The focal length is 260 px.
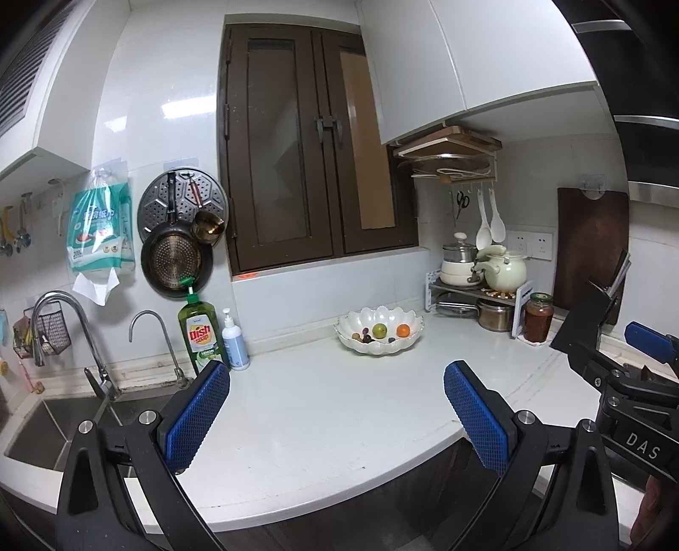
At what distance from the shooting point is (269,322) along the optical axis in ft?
2.686

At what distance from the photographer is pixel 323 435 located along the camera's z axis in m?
0.448

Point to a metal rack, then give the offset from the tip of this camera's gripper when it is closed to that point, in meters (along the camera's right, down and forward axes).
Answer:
(467, 293), offset (0.447, -0.014, 0.684)

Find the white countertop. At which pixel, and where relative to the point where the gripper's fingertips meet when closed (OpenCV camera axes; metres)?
[323, 407], offset (-0.030, 0.231, 0.402)

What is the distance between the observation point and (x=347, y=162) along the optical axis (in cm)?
88.2

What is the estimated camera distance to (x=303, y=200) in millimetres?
858

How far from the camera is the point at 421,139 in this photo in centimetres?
68.3

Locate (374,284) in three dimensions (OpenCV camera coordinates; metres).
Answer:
(0.138, -0.009, 0.948)

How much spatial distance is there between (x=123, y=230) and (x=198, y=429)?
723 millimetres

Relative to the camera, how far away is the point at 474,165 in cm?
68.0

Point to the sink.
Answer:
[47,428]

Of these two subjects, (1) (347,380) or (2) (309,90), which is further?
(2) (309,90)

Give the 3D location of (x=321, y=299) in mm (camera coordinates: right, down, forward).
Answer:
(-50, 43, 876)

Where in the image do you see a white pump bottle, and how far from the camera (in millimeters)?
(234,342), 682 millimeters

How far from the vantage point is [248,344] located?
2.590 feet

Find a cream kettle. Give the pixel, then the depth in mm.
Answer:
(505, 269), 703 mm

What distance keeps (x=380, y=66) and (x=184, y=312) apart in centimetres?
104.9

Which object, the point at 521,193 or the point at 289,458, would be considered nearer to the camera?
the point at 289,458

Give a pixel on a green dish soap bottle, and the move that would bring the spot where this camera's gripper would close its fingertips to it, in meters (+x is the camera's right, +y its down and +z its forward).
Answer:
(200,333), offset (-0.366, 0.090, 0.498)

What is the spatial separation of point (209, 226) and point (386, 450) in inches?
27.11

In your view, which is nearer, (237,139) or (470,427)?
(470,427)

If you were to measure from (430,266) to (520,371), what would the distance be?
60.2 centimetres

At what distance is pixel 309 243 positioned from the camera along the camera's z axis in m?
0.890
